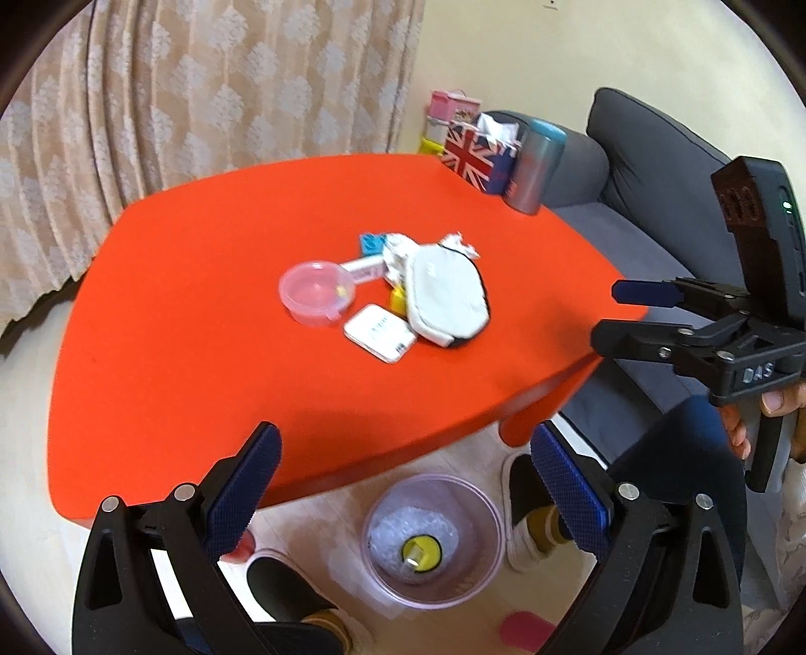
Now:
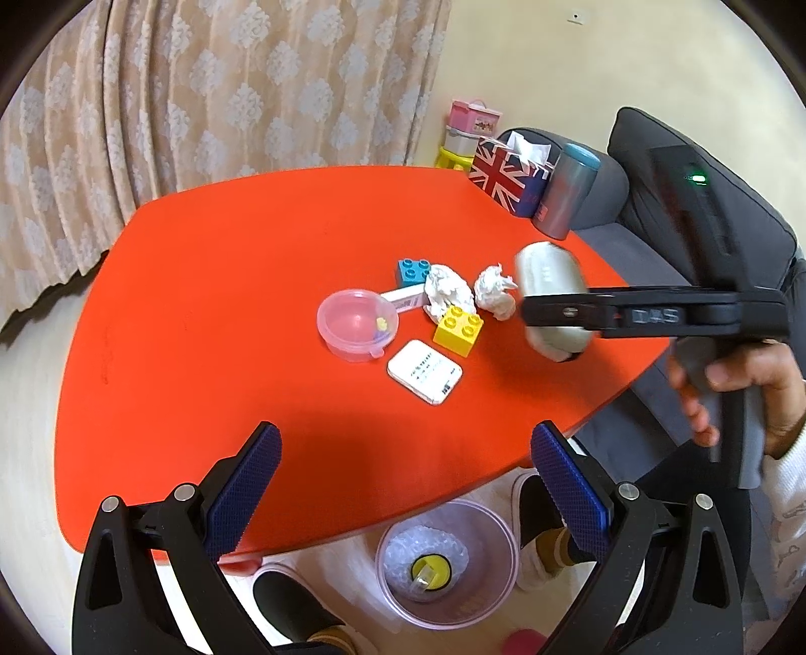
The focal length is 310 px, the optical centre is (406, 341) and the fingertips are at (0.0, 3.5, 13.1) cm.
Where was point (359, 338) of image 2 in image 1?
[318, 305]
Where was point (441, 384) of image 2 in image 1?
[396, 343]
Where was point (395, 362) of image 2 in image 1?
[352, 324]
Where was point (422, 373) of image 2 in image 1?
[378, 333]
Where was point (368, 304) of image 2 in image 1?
[328, 274]
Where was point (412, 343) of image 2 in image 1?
[369, 307]
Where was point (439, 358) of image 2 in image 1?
[395, 320]
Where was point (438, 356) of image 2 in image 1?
[394, 319]
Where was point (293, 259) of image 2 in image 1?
[264, 241]
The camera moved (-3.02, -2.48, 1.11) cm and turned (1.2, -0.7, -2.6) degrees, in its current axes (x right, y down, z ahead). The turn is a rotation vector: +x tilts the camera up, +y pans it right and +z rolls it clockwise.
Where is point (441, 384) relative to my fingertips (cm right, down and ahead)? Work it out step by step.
In image 1: (396, 343)
Lens distortion: small
Corrected for the turn = (396, 343) rotated by (-1.2, 0.7, 2.6) degrees = (400, 349)
Disparity in x = 400 - 441 = -41 px
Pixels from centre = 400 - 406 = -6 px
Depth = (focal length * move right - pixels from centre * move ahead) / disparity = (310 * (-3.02) - (-6) * 1.11) / (-41) = (-936.2 - (-6.66)) / (-41) = -929.54 / (-41) = 22.7 cm
Right of the camera = (x - centre x) * depth / focal length = (441 - 406) * 22.7 / 310 = 2.6 cm
Down from the camera = (y - centre y) * depth / focal length = (384 - 341) * 22.7 / 310 = 3.1 cm
Offset = (right, down, depth) - fingertips = (2.6, 3.1, 22.7) - (0.0, 3.5, 13.1) = (2.6, -0.4, 9.6) cm
Is that point where the fingertips would close? no
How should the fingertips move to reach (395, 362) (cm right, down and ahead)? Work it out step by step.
In image 1: (352, 324)
Lens distortion: small
Corrected for the turn = (352, 324) rotated by (-1.2, 0.7, 2.6) degrees = (357, 328)
Disparity in x = 357 - 395 = -38 px
Pixels from centre = 357 - 406 = -49 px
Depth = (focal length * move right - pixels from centre * move ahead) / disparity = (310 * (-3.02) - (-49) * 1.11) / (-38) = (-936.2 - (-54.39)) / (-38) = -881.81 / (-38) = 23.2 cm
Right of the camera = (x - centre x) * depth / focal length = (395 - 406) * 23.2 / 310 = -0.8 cm
Down from the camera = (y - centre y) * depth / focal length = (362 - 341) * 23.2 / 310 = 1.6 cm
Offset = (right, down, depth) - fingertips = (-0.8, 1.6, 23.2) - (0.0, 3.5, 13.1) = (-0.8, -1.9, 10.1) cm
Is that point where the fingertips would close? no
